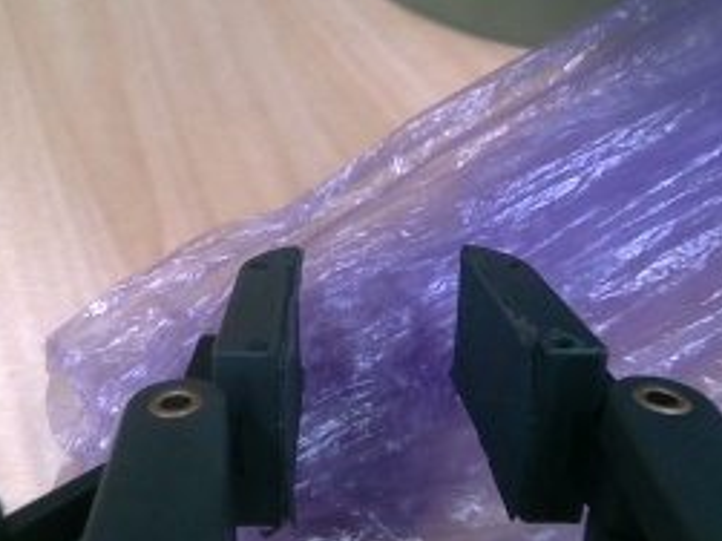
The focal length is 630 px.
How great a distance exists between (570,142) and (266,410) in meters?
0.113

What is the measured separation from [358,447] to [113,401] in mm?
41

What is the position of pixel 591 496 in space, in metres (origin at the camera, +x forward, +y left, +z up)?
(0.073, -0.026, -0.025)

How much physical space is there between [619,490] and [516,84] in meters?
0.121

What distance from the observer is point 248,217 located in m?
0.139

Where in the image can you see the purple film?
[648,194]

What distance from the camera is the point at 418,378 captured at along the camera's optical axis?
111 mm

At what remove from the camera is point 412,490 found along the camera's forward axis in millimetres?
100

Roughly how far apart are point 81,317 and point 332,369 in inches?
2.03

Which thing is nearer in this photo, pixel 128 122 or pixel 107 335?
pixel 107 335

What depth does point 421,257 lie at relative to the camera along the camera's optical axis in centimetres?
12.7

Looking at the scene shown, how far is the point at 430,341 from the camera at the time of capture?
11.6 cm

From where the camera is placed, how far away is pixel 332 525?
0.097 m

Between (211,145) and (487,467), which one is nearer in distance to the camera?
(487,467)

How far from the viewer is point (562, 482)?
0.247 ft

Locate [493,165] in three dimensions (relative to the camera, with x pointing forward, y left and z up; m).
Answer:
(0.147, -0.030, 0.024)

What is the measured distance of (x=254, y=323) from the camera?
76 millimetres
